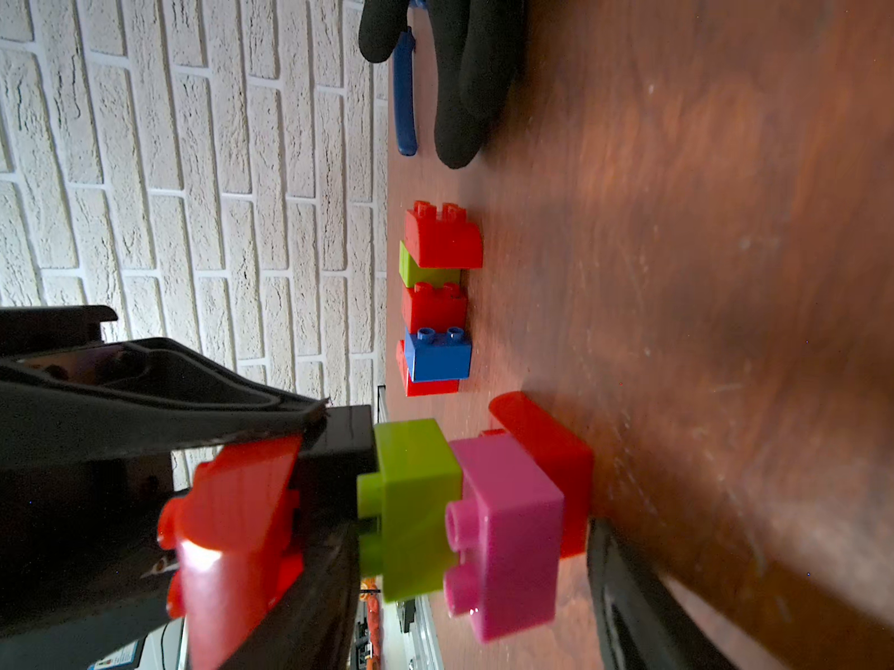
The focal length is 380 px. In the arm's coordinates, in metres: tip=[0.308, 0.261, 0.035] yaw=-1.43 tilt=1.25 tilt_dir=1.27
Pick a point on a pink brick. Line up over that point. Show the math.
Pink brick: at (507, 534)
Where the gripper would land: (481, 543)
Gap right in the image ~ 0.016 m
Gap up in the image ~ 0.010 m
Image right, in the arm's axes = (cos(yaw), sin(yaw)) = (cos(-1.43), sin(-1.43)) = (0.140, -0.990)
Image up, in the arm's axes = (-sin(yaw), cos(yaw)) = (0.990, 0.140)
Move = gap right * image right + gap up * image up = 0.016 * (0.140, -0.990) + 0.010 * (0.990, 0.140) = (0.012, -0.014) m
Target = tip + move = (0.308, 0.261) + (0.012, -0.014) = (0.320, 0.247) m
Length of the move = sqrt(0.012**2 + (-0.014)**2) = 0.018 m
Lined up already (within 0.02 m)? 0.018 < 0.02, so yes
